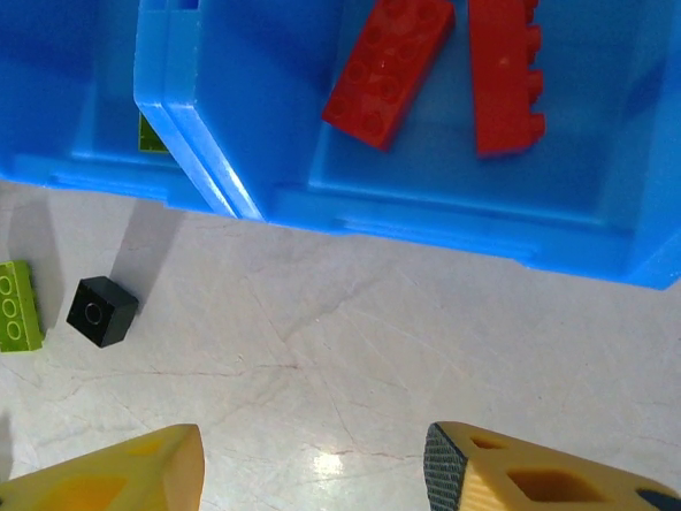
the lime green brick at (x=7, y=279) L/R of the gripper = left
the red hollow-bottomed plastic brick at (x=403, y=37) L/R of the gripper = right
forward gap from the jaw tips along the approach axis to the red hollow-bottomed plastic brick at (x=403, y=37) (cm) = 15.0
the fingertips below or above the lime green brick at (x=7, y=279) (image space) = below
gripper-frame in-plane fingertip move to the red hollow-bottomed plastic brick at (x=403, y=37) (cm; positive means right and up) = (3.9, 8.0)
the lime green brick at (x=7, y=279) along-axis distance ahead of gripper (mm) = 209
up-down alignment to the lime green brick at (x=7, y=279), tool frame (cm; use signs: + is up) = -6.5
